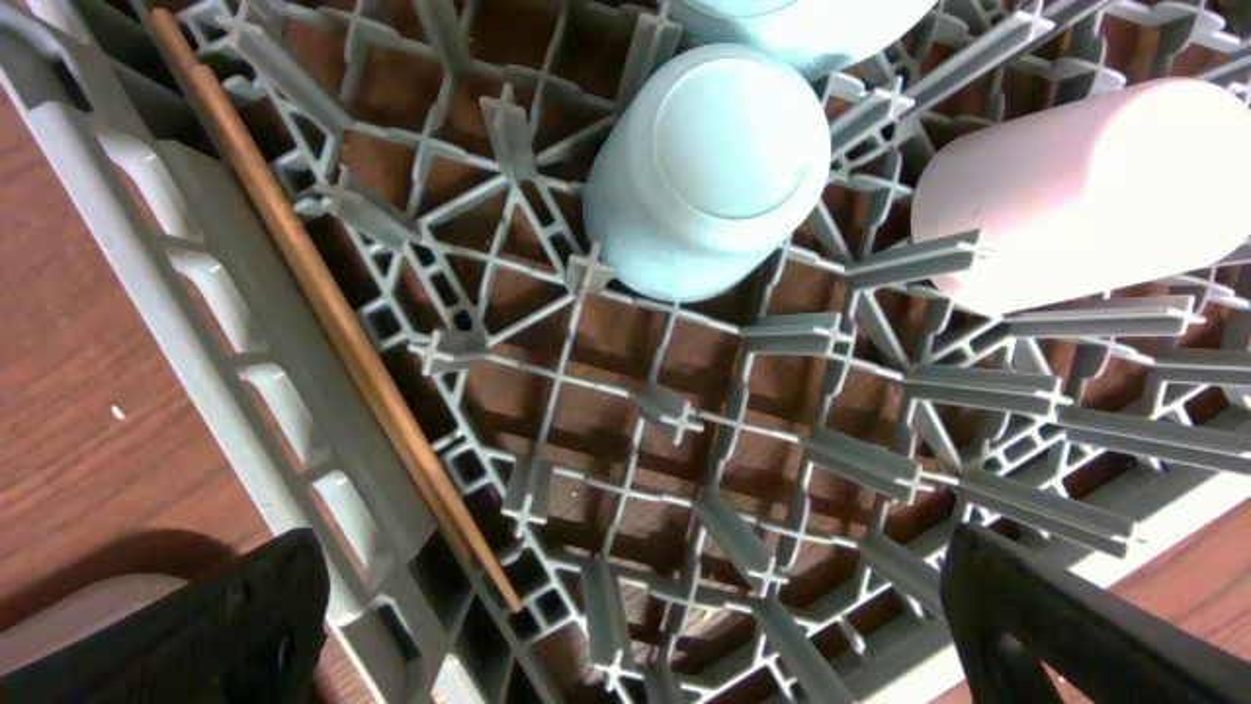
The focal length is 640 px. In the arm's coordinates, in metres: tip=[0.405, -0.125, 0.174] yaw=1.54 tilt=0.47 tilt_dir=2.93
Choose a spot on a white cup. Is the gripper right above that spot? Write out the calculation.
White cup: at (710, 173)
Where the gripper would land: (582, 444)
Gap right in the picture: about 0.029 m
Gap up in the picture: about 0.085 m
Picture right, in the arm's axes = (cos(yaw), sin(yaw)) = (cos(1.54), sin(1.54)) = (0.031, 1.000)
Picture up, in the arm's axes = (-sin(yaw), cos(yaw)) = (-1.000, 0.031)
Move = gap right * picture right + gap up * picture up = 0.029 * (0.031, 1.000) + 0.085 * (-1.000, 0.031) = (-0.084, 0.032) m
New position = tip + move = (0.405, -0.125) + (-0.084, 0.032) = (0.321, -0.093) m
Distance to move = sqrt((-0.084)^2 + 0.032^2) = 0.090 m
Lined up (within 0.02 m)? 0.090 >= 0.02, so no
